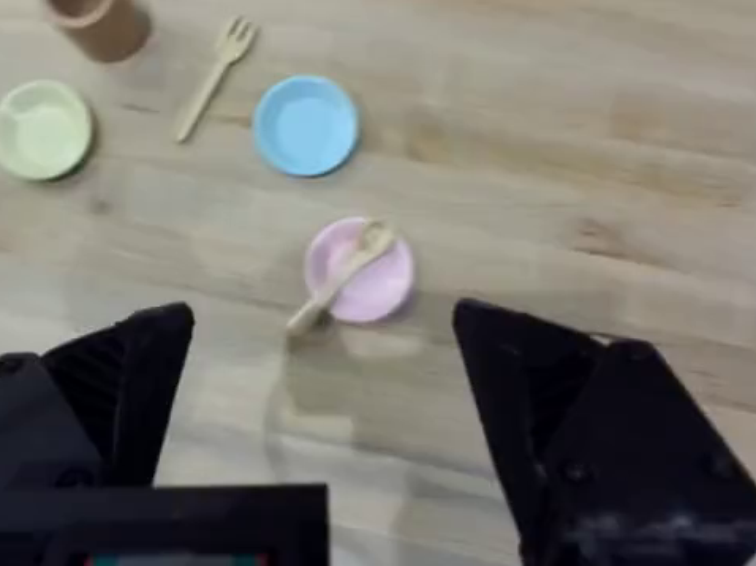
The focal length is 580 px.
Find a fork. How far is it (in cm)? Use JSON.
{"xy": [236, 38], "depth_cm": 45.6}
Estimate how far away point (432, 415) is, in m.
0.429
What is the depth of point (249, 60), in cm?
45.9
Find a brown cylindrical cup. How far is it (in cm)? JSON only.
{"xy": [102, 21], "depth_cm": 41.3}
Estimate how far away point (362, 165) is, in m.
0.447
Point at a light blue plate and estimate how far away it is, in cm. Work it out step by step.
Position in the image: (306, 113)
Edges: (253, 126), (358, 126)
Size in pixels = 358 − 253 = 105 px
True size ≈ 8.0 cm
Distance from the camera = focal length × true size / size in pixels = 580 × 8.0 / 105 = 44.2 cm
